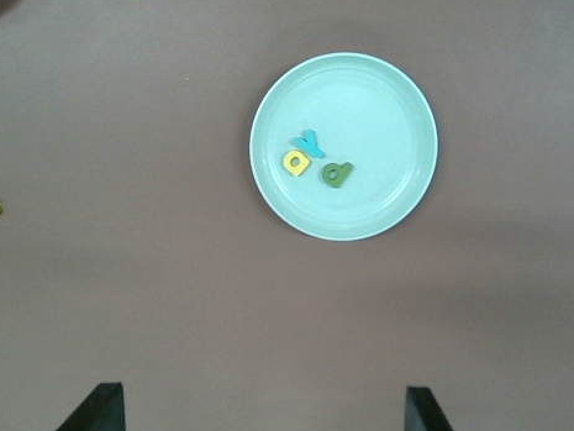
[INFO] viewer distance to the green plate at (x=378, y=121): 0.515 metres.
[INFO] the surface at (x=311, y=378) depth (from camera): 0.601 metres.
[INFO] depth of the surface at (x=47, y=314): 0.603 metres.
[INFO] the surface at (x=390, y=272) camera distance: 0.561 metres.
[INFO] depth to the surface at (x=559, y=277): 0.549 metres.
